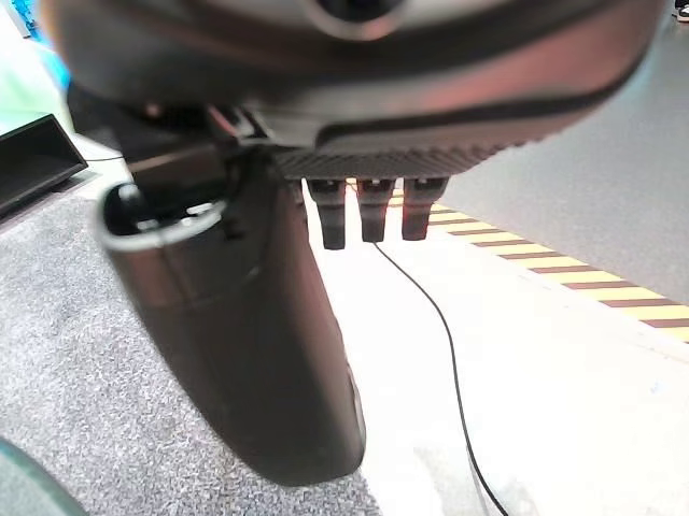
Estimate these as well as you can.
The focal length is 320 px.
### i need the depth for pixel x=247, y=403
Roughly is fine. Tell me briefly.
6 cm or so.

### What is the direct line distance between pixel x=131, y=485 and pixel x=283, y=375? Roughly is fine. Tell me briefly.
48 cm or so.

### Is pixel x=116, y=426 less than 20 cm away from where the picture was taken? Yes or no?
No.

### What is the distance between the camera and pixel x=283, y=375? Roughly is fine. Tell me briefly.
6 cm from the camera.

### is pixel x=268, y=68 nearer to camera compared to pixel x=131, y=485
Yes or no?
Yes.

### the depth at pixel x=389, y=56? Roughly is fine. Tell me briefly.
Close to 4 cm.

